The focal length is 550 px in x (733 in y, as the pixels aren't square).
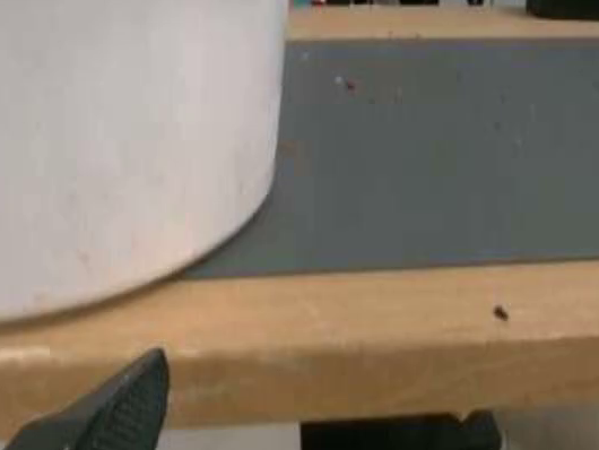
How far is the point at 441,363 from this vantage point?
0.549ft

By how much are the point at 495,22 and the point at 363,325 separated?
0.568 meters

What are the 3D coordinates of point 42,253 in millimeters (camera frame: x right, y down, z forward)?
(-74, 7, 167)

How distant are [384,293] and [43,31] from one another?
114mm

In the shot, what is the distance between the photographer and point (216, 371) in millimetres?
168

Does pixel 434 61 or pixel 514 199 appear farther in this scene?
pixel 434 61

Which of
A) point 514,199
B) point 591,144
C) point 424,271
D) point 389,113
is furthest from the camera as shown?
point 389,113

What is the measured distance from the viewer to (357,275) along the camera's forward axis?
19.7cm

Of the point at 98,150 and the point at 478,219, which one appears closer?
the point at 98,150

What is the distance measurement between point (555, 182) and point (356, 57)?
269 millimetres

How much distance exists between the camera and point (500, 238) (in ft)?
0.701

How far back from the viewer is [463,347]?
0.166m

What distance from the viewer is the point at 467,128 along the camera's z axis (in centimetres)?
32.7

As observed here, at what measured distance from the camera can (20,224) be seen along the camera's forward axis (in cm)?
16.1

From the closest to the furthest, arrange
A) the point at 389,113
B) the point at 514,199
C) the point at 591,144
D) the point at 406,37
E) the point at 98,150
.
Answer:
the point at 98,150 → the point at 514,199 → the point at 591,144 → the point at 389,113 → the point at 406,37

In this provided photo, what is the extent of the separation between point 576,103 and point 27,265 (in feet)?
1.103

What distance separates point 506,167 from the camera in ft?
0.887

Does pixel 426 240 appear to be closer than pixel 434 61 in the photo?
Yes

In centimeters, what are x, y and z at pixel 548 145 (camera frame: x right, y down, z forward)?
(13.8, -3.3, 29.6)

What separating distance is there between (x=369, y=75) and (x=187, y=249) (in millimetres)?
280

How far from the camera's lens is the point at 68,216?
0.542ft

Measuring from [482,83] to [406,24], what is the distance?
24.8cm

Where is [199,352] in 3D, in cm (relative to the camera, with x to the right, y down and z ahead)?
(-3.0, 2.9, 16.8)
